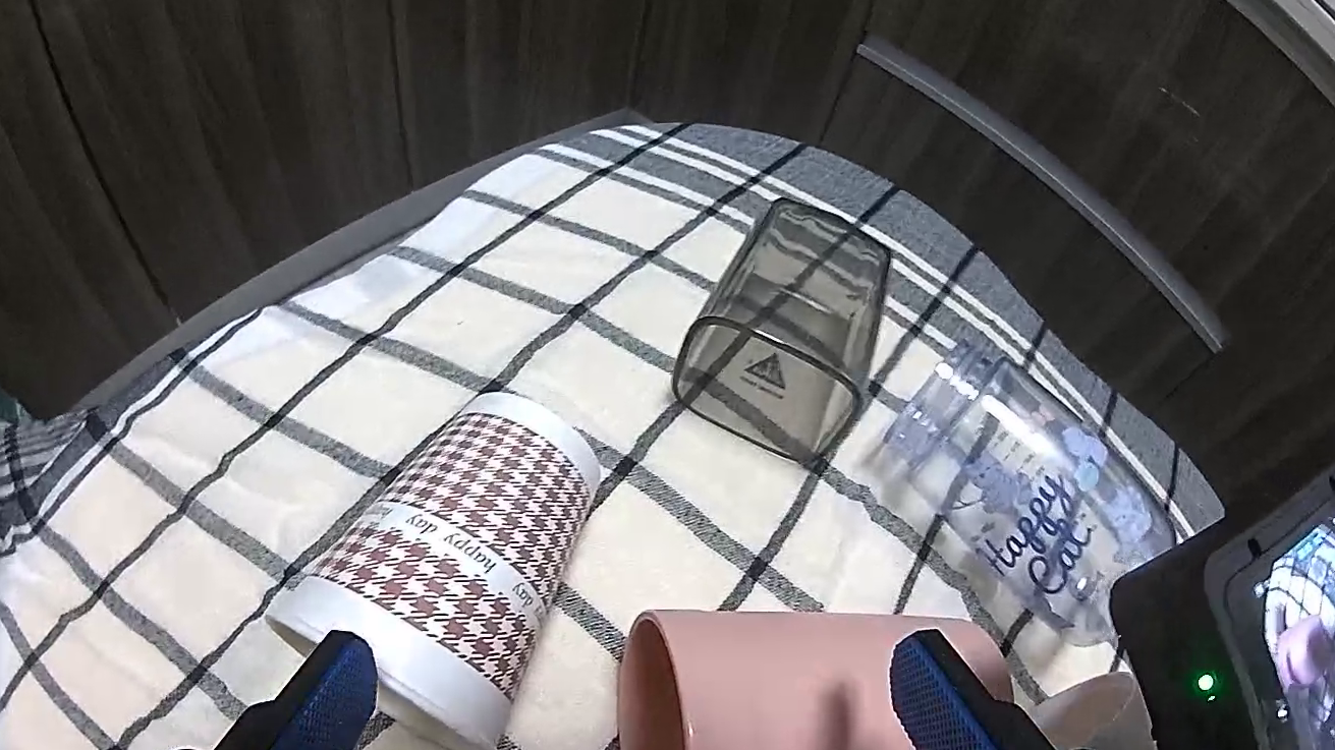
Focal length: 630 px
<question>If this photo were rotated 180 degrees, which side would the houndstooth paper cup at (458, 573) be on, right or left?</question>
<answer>Right.</answer>
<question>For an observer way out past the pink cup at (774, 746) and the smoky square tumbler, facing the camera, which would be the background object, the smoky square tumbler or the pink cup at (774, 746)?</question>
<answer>The pink cup.</answer>
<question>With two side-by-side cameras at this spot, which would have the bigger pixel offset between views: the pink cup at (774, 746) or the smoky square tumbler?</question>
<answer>The pink cup.</answer>
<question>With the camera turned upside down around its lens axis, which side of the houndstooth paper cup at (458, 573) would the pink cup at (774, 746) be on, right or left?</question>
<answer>Left.</answer>
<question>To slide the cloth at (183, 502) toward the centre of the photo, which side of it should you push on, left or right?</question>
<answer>Left.</answer>
